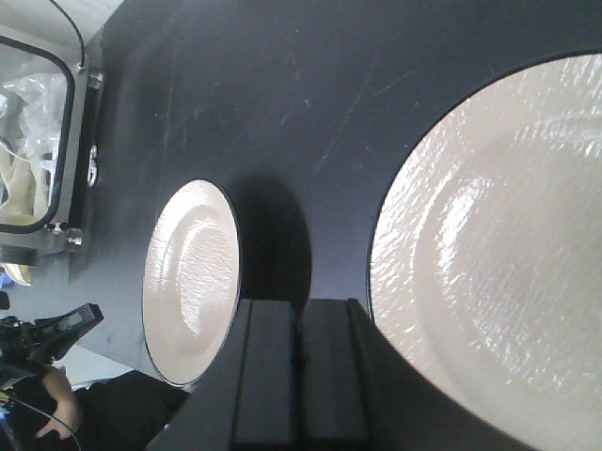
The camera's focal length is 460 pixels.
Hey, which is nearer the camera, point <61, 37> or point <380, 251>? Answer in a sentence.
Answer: Point <380, 251> is nearer.
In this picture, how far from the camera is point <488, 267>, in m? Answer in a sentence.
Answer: Its depth is about 0.265 m.
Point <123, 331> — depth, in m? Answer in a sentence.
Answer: That's 0.719 m.
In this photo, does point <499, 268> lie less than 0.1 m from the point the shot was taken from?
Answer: no
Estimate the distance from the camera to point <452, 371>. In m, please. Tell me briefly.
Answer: About 0.257 m.
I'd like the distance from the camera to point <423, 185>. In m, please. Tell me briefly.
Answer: Looks like 0.290 m.
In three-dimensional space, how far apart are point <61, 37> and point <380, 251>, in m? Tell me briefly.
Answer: About 1.008 m, straight-line.
